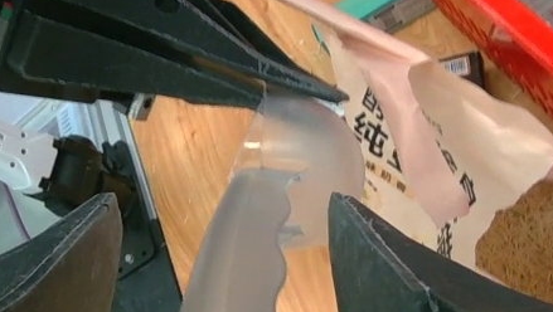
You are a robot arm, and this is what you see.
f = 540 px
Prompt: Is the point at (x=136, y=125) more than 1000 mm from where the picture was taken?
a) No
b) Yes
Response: a)

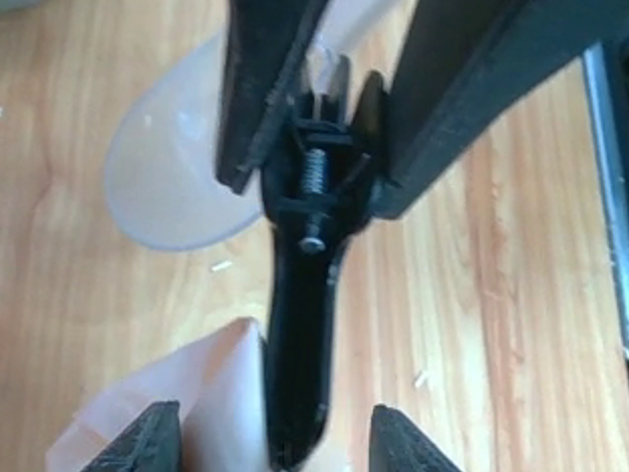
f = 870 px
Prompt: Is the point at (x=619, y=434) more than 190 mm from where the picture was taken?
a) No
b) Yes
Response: b)

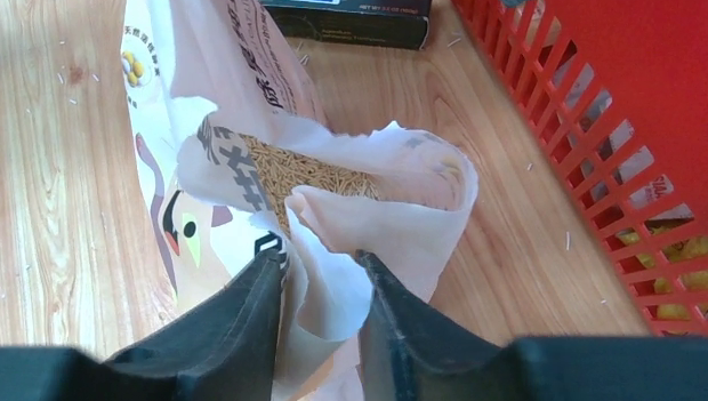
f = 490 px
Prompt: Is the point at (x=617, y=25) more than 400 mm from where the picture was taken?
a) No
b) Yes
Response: a)

